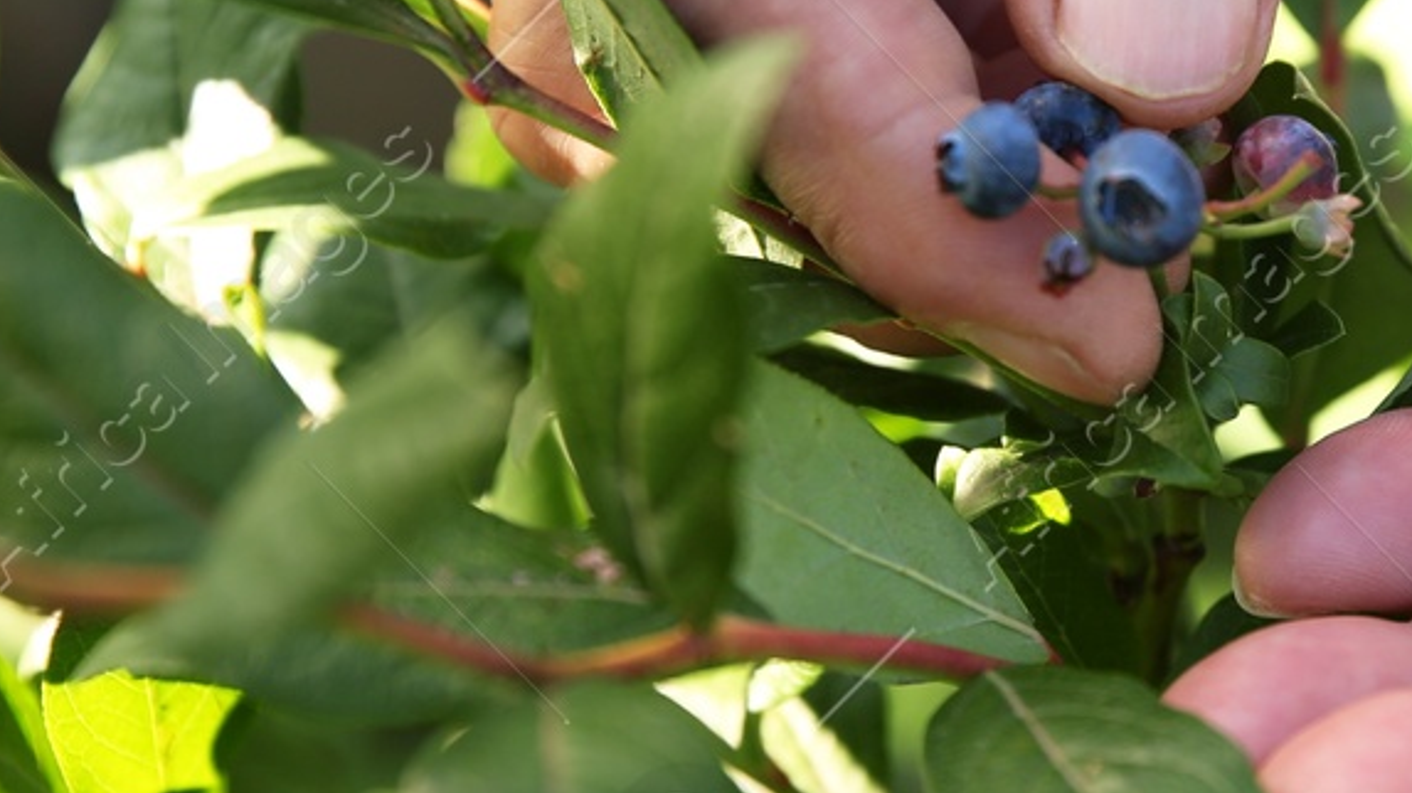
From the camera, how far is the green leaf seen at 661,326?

around 0.262 m

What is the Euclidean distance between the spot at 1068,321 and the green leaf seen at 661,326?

around 0.087 m

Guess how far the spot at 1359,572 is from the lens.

around 0.368 m

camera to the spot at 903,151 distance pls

around 0.361 m

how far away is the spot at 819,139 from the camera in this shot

around 0.356 m

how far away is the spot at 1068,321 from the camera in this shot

around 0.345 m

